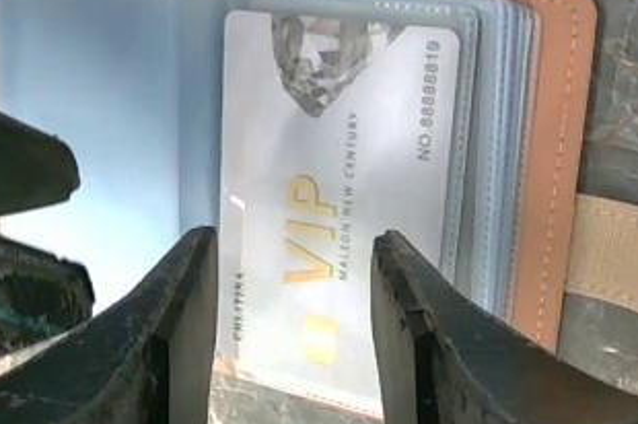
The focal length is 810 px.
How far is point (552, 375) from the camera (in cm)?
8.2
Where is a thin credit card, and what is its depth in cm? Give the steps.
Pixel: (336, 149)
Opposite edges: (324, 400), (343, 19)
Apparent size = √((343 - 324)² + (400 - 19)²) = 381 px
Physical size ≈ 9.0 cm
Depth = focal length · physical size / apparent size = 810 · 9.0 / 381 = 19.1 cm
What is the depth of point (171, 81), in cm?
19.6
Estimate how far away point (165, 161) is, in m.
0.200
